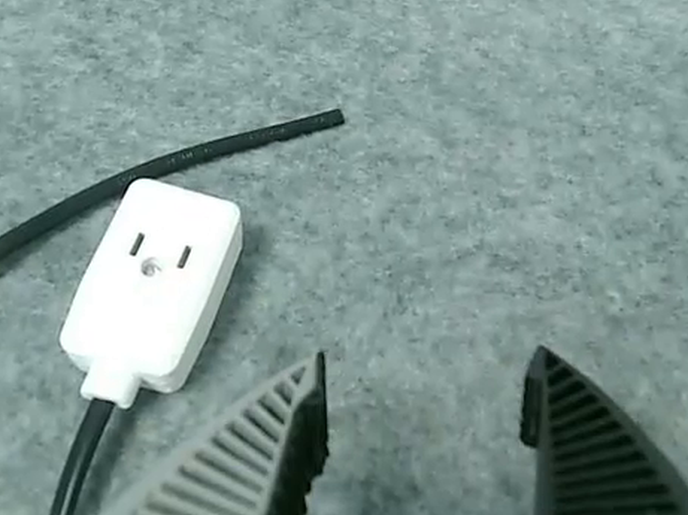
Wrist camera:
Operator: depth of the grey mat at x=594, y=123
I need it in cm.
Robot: Roughly 24.0 cm.
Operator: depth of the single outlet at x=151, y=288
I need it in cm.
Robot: Roughly 15.9 cm.
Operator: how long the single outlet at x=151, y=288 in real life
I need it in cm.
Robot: It measures roughly 4.7 cm.
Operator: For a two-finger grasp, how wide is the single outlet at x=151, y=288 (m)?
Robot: Somewhere near 0.031 m.
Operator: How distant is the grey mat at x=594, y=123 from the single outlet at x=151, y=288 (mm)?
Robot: I get 162 mm.
